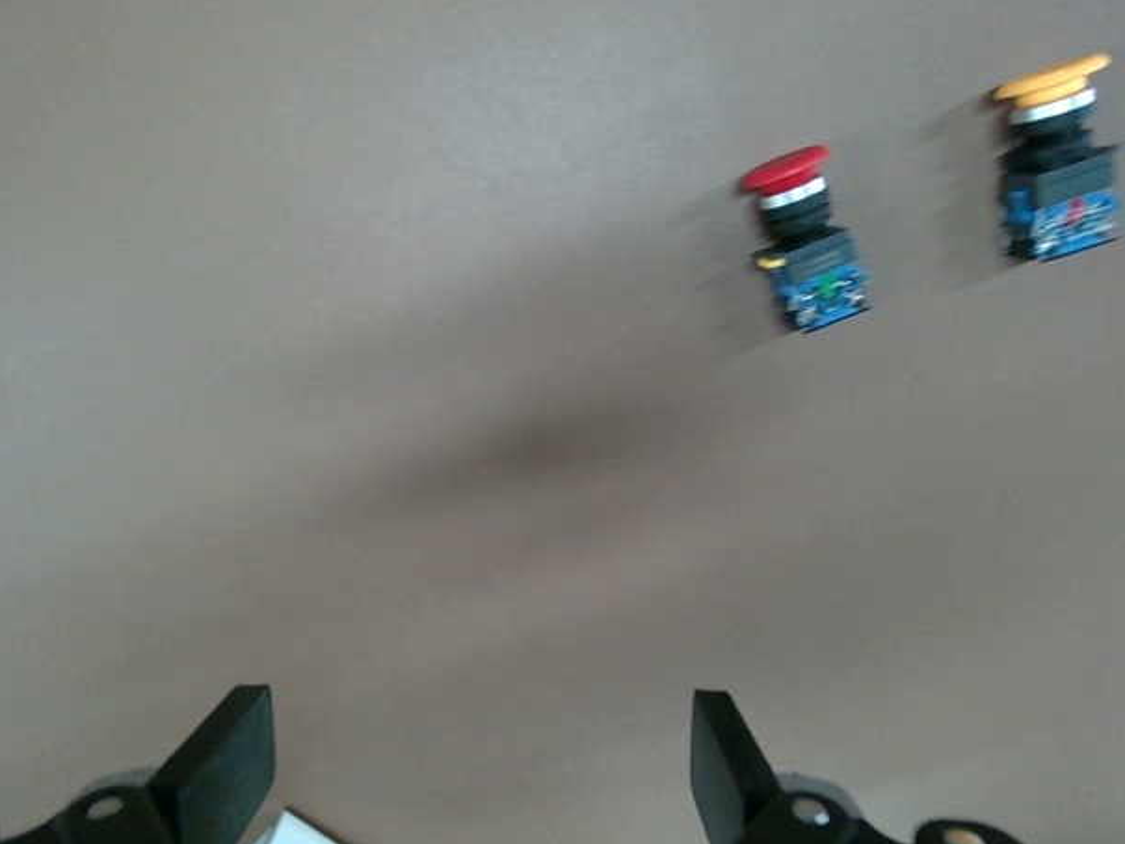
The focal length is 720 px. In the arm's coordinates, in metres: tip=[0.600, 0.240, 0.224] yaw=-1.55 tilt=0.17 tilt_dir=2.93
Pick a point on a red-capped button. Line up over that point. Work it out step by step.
Red-capped button: pixel (785, 173)
Spot straight below the gripper: (528, 439)
Gap right in the picture ≈ 0.116 m
Gap up in the picture ≈ 0.131 m
Picture right, in the arm's axes = (cos(yaw), sin(yaw)) = (cos(-1.55), sin(-1.55)) = (0.021, -1.000)
Picture up, in the arm's axes = (-sin(yaw), cos(yaw)) = (1.000, 0.021)
Move = gap right × picture right + gap up × picture up = 0.116 × (0.021, -1.000) + 0.131 × (1.000, 0.021) = (0.133, -0.113) m
Target = tip + move = (0.600, 0.240) + (0.133, -0.113) = (0.733, 0.127) m
Distance to move = √(0.133² + (-0.113)²) = 0.175 m
Lined up to begin with (within 0.02 m)? 0.175 ≥ 0.02, so no
